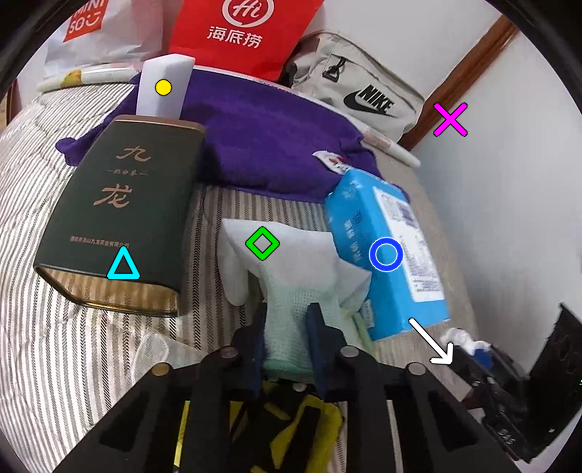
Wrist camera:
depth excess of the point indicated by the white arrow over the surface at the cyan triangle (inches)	2.0
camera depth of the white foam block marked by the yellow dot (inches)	5.3
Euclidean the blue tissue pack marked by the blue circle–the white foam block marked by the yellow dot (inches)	9.4
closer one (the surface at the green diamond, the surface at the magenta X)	surface at the green diamond
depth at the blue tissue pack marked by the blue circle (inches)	6.2
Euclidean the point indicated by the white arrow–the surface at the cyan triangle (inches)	8.4
